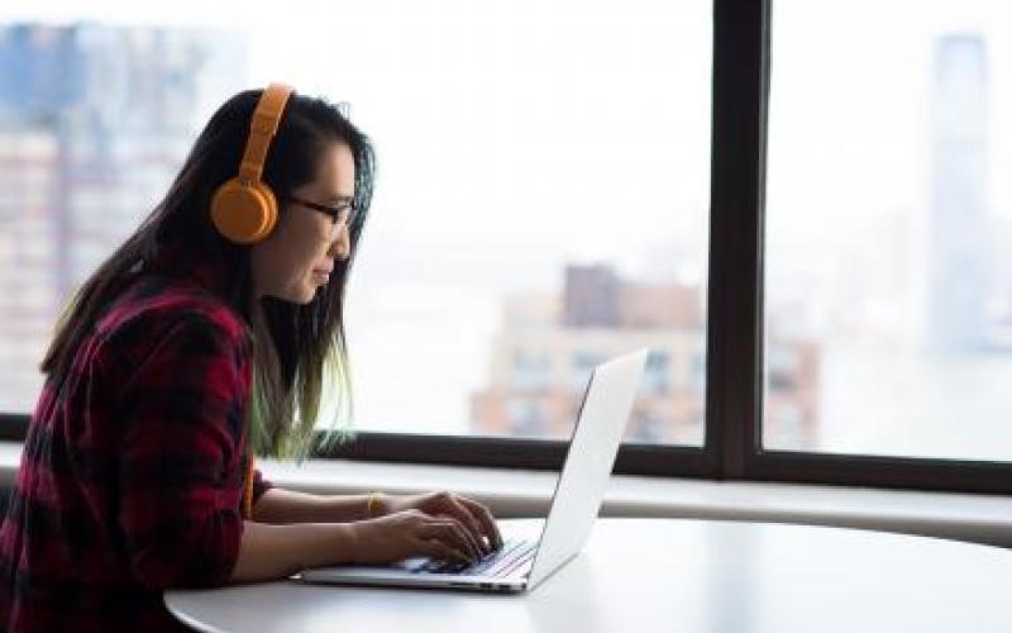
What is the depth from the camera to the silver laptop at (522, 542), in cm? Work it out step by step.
Opposite edges: (311, 582), (647, 349)
Real span across the view ≈ 39.7 cm
Span in pixels = √((647 - 311)² + (582 - 349)²) = 409 px
Focal length ≈ 2370 px
Distance = focal length × real span / span in pixels = 2370 × 39.7 / 409 = 230.0 cm
